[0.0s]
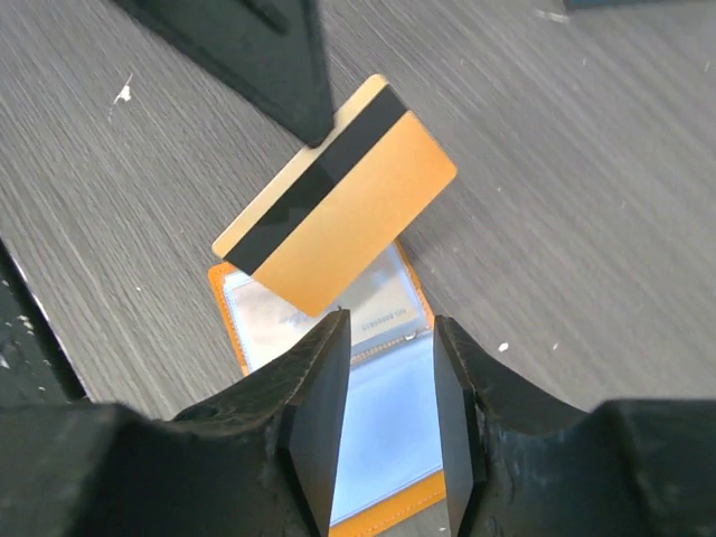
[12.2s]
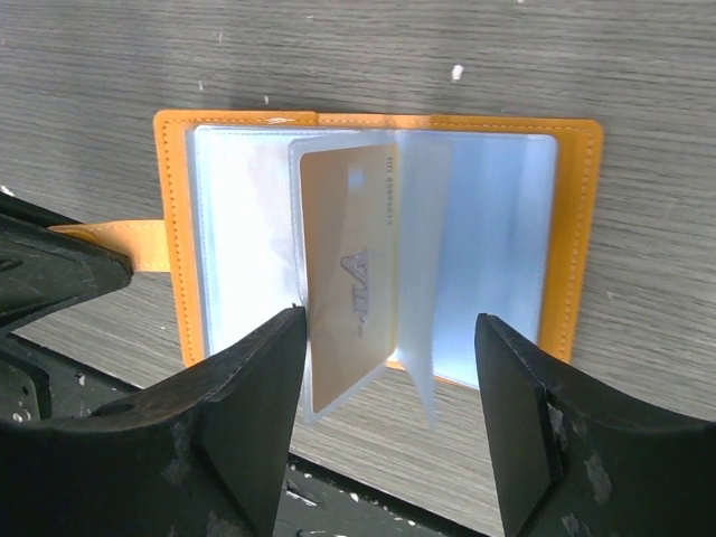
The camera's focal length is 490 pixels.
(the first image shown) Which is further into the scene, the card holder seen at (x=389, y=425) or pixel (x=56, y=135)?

pixel (x=56, y=135)

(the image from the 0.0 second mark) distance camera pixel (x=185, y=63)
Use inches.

~12.6 in

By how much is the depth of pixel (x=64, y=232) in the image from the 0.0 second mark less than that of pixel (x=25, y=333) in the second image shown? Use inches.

2.0 in

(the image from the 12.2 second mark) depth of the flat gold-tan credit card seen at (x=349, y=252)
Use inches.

~6.2 in

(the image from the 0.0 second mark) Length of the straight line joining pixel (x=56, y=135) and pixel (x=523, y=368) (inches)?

~12.0 in

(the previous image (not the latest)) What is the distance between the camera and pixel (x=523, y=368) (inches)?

~10.1 in

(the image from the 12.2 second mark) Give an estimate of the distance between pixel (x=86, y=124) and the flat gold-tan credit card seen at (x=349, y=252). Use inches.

~7.0 in

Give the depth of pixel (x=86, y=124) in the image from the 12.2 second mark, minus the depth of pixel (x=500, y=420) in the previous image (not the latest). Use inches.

7.3 in

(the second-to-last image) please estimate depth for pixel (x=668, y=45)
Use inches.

~12.7 in

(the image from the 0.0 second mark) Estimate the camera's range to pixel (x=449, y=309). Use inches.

~10.5 in

